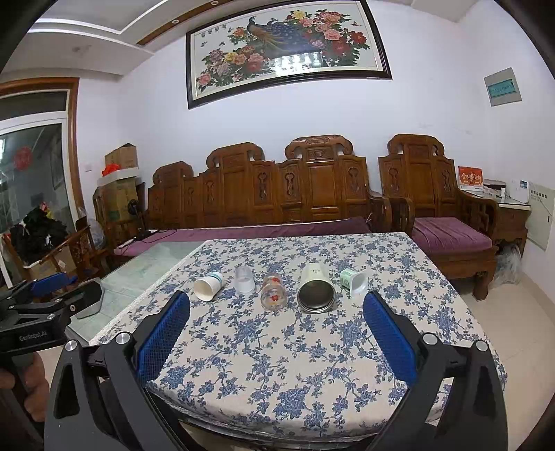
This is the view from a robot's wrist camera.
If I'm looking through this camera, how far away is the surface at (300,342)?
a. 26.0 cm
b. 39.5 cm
b

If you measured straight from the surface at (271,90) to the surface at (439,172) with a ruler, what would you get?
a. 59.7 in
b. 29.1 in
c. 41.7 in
a

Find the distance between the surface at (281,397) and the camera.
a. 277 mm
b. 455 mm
a

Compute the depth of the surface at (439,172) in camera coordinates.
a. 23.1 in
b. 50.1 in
b

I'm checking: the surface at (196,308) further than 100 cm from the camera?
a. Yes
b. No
b

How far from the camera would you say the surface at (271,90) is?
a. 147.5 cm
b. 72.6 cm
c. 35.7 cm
a

